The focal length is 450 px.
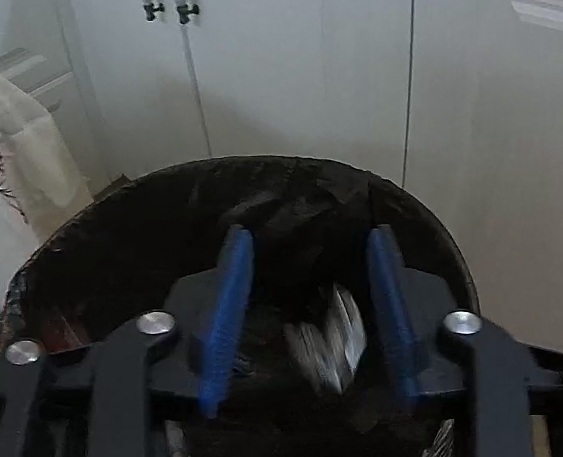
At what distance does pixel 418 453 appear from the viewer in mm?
170

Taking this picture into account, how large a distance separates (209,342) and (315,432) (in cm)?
26.0

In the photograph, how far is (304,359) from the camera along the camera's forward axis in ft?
1.132

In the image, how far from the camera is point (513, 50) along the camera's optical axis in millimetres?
309

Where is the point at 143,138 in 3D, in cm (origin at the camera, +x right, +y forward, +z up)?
(-28.3, 86.8, 17.3)

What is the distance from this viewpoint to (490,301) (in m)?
0.501

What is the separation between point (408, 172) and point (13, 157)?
45.0cm

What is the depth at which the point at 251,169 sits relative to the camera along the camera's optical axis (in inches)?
13.26

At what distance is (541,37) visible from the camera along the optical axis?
0.285 meters

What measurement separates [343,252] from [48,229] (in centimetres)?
37.1

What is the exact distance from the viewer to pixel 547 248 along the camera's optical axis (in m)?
0.401

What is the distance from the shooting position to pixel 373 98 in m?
0.440

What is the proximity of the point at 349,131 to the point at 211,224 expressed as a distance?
0.216 metres

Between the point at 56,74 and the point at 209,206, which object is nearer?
the point at 209,206

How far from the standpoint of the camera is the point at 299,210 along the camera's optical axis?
13.46 inches

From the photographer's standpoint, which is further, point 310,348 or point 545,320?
point 545,320

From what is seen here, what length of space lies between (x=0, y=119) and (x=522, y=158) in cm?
54.6

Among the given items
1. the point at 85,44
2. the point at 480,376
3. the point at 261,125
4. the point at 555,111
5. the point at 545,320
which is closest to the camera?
the point at 480,376

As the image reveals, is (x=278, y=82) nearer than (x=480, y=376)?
No

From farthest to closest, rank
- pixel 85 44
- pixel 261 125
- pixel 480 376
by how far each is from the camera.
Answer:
pixel 85 44, pixel 261 125, pixel 480 376

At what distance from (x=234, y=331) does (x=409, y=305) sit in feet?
0.120

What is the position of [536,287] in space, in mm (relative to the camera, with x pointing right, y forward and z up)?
(278, 440, -79)

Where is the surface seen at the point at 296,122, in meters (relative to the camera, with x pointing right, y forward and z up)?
(0.018, 0.538, 0.130)
